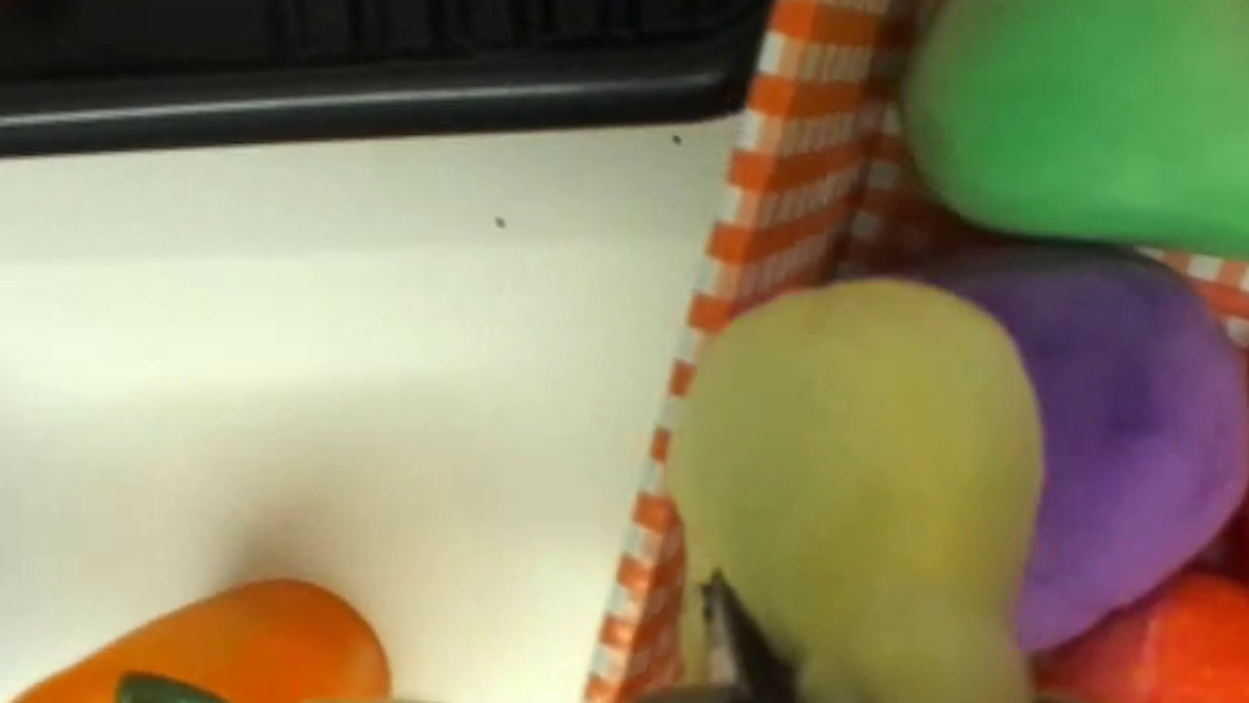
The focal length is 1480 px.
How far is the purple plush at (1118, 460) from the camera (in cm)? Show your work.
True size: about 6.0 cm
Opposite edges: (1049, 250), (1159, 583)
Size in the image = sqrt((1159 - 1049)^2 + (583 - 250)^2) = 351 px
Depth = focal length * true size / size in the image = 1480 * 6.0 / 351 = 25.3 cm
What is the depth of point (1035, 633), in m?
0.260
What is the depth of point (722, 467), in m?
0.157
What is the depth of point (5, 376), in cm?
35.5
